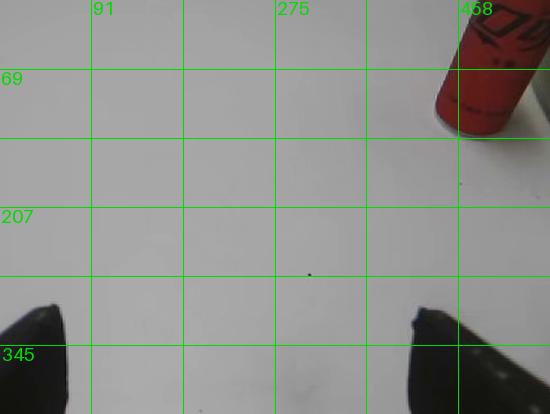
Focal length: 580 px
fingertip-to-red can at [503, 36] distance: 15 in
